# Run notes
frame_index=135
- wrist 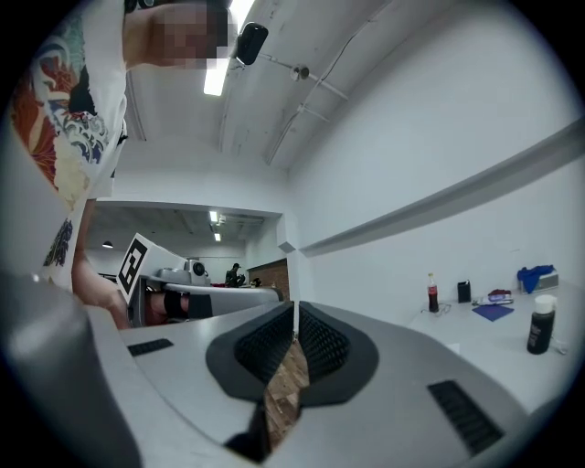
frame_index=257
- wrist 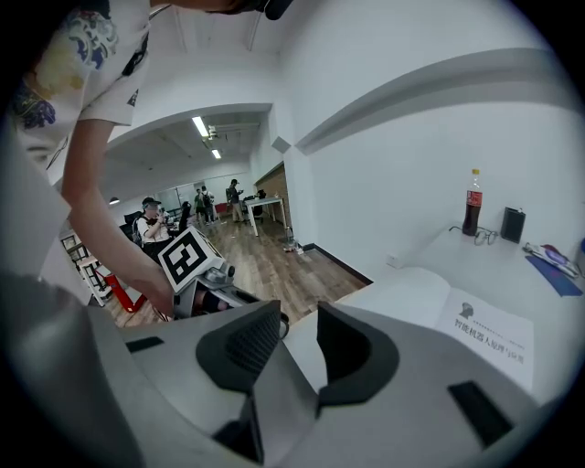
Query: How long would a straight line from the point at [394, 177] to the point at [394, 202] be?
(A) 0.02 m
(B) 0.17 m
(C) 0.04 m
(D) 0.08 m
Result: (B)
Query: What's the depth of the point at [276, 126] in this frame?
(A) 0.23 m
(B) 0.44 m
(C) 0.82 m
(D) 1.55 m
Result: (D)
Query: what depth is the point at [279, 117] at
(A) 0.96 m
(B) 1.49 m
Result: (B)
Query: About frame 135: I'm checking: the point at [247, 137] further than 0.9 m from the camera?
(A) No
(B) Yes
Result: (B)
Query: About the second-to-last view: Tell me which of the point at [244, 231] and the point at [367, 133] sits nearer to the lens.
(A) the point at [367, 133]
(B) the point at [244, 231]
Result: (A)
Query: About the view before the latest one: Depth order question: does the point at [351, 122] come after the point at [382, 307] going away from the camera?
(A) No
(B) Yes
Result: (B)
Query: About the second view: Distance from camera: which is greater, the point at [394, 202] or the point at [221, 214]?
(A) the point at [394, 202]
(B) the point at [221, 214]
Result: (B)
